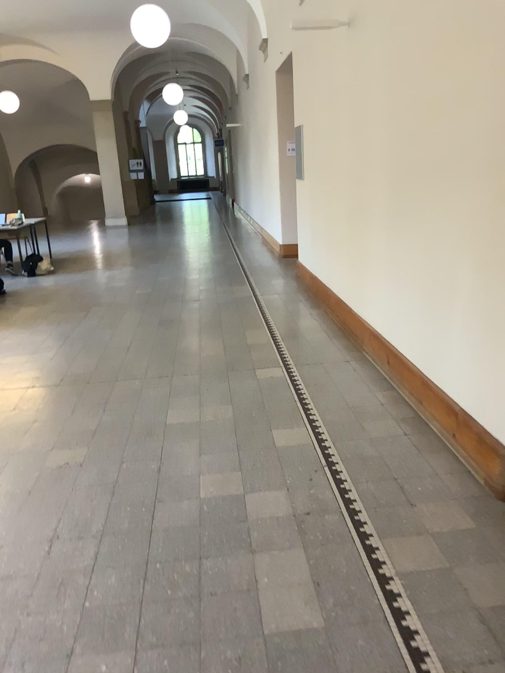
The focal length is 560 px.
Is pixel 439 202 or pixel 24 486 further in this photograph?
pixel 439 202

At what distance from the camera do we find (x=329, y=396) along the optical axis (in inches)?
139

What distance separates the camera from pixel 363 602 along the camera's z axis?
187 cm

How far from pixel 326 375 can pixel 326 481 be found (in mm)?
1348

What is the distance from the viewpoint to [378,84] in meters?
3.64

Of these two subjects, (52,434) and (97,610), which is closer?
(97,610)

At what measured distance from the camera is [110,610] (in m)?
1.89

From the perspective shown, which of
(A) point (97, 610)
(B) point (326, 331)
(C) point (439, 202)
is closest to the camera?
(A) point (97, 610)

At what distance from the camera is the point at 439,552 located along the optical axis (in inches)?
81.9

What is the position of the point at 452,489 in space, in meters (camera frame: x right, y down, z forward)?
(0.88, 0.70, 2.46)

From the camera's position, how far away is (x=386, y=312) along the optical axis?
3873mm

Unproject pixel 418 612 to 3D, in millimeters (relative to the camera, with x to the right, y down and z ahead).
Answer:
(537, 912, 1803)

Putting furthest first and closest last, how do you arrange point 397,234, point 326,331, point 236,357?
1. point 326,331
2. point 236,357
3. point 397,234

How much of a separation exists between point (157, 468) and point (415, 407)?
1.52m

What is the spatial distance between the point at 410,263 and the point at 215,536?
196 cm

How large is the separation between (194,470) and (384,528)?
0.96m

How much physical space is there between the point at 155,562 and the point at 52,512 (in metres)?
0.61

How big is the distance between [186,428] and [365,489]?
1113 millimetres

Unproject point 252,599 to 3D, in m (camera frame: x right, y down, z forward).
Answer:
(0.00, 0.92, 1.90)

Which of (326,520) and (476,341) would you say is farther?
(476,341)

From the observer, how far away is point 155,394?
12.1 feet

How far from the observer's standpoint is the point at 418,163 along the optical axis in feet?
10.1

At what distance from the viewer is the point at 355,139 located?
4270mm
